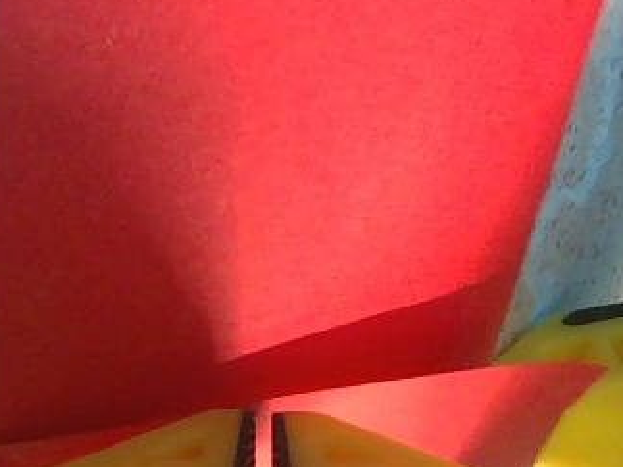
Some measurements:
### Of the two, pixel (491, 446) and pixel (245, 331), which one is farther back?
pixel (491, 446)

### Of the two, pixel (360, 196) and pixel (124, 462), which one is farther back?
pixel (360, 196)

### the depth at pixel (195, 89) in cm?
approx. 7.7 cm

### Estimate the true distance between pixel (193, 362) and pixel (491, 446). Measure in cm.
approx. 7.0 cm

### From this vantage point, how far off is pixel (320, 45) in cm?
approx. 8.7 cm

